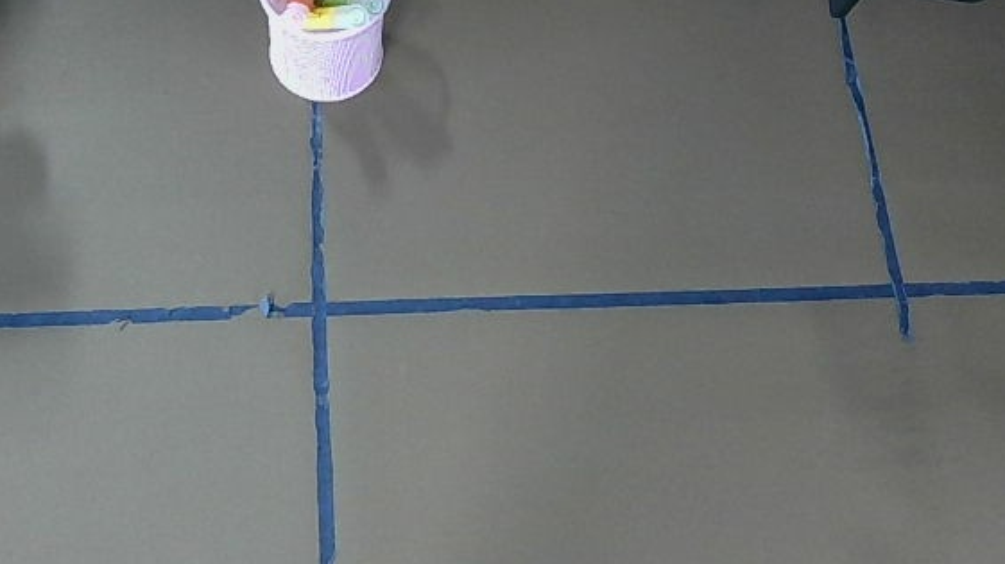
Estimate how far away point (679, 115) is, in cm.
90.7
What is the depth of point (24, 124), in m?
0.883
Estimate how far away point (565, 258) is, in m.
0.857
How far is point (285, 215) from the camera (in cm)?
86.2
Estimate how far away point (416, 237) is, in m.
0.857
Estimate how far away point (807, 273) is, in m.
0.862
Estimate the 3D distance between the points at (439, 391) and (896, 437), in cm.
30.3
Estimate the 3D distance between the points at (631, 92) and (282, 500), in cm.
38.5
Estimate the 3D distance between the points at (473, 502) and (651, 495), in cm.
11.4
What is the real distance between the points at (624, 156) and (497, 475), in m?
0.247
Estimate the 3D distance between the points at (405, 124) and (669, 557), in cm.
34.1
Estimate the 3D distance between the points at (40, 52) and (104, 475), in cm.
31.3
